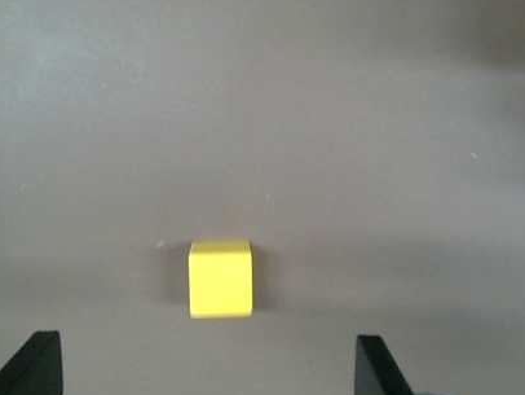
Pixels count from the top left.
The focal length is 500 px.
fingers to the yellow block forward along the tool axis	22.4 cm
